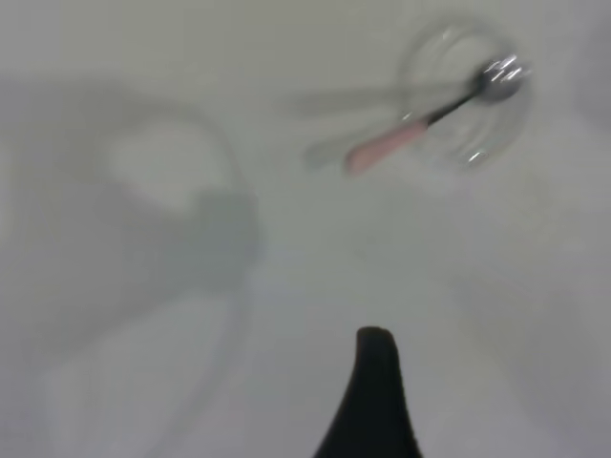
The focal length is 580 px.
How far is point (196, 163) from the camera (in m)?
0.33
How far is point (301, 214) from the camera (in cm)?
35.0
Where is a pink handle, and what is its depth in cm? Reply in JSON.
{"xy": [364, 156], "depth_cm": 35.9}
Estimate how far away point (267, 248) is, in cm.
34.6
